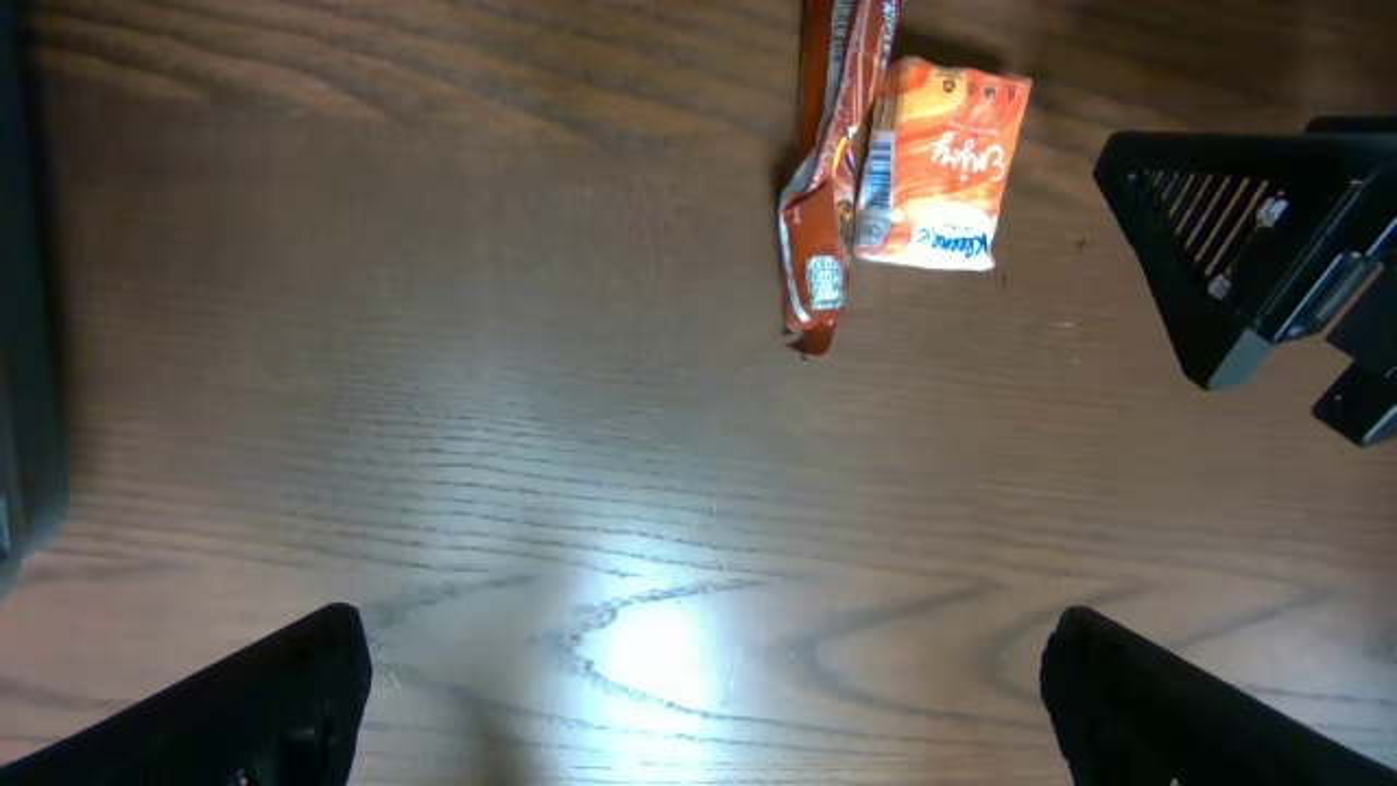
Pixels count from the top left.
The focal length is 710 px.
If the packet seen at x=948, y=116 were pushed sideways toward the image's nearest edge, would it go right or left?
Right
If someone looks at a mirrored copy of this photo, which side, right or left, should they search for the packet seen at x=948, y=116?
Left
